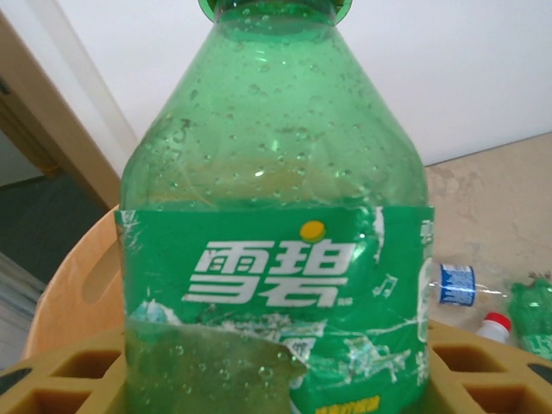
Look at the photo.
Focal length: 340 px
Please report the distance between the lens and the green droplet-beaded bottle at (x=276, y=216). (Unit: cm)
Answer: 5.5 cm
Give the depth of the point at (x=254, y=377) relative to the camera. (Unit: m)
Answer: 0.052 m
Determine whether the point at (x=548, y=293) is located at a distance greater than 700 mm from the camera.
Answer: nope
